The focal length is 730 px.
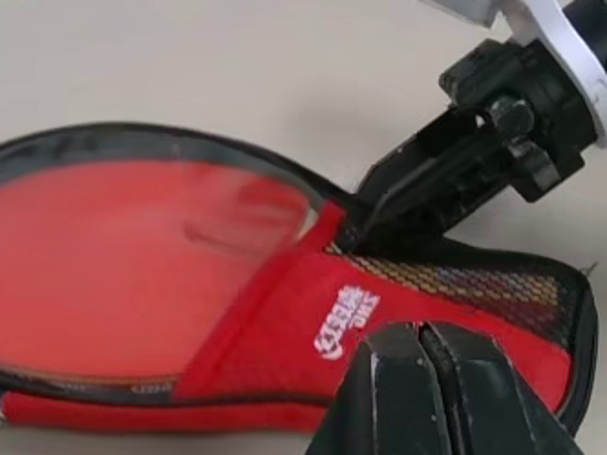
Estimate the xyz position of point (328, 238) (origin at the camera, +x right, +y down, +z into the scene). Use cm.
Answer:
(1.0, 0.5, 29.6)

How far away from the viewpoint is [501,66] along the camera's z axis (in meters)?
0.264

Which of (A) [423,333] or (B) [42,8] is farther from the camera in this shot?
(B) [42,8]

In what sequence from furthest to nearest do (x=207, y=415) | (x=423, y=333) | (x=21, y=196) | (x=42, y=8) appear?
(x=42, y=8)
(x=21, y=196)
(x=207, y=415)
(x=423, y=333)

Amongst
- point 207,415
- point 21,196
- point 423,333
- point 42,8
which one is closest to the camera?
point 423,333

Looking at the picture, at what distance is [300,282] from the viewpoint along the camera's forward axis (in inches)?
10.62

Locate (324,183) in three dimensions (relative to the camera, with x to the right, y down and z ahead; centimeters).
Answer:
(1.0, -1.9, 32.9)

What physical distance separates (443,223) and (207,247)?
97 mm

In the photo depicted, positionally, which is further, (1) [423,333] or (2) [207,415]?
(2) [207,415]

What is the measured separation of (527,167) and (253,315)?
116mm

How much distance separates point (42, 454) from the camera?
232 millimetres

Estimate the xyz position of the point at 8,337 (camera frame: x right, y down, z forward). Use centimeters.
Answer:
(-10.3, 3.9, 25.7)

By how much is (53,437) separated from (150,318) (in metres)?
0.053

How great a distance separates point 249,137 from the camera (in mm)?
399

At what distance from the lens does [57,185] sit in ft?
1.100

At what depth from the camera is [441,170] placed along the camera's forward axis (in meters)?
0.274

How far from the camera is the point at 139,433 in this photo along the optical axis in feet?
0.781

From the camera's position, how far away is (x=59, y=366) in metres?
0.246

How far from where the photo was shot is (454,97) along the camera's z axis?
27.7cm

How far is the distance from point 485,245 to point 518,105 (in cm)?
7.5

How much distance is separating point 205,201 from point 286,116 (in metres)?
0.110

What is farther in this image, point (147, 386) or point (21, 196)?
point (21, 196)

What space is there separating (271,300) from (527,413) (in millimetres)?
199
